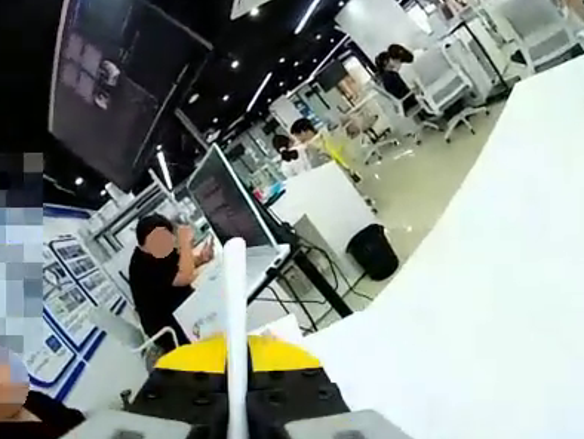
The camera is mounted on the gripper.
how far away is the spot at pixel (61, 200) from the camera in this shot 3.57 metres
What's the camera depth reading for the black bin near (369, 249)? 1.91 metres
How far does the spot at pixel (397, 129) lie from the point of view of this shot? 4.23 metres
Is the spot at pixel (421, 94) set back farther from the camera than the spot at pixel (461, 358)? True or false? True
I need the actual distance from the spot at pixel (461, 358) to the black bin near (369, 249), not the on-screen one. 1.64 metres
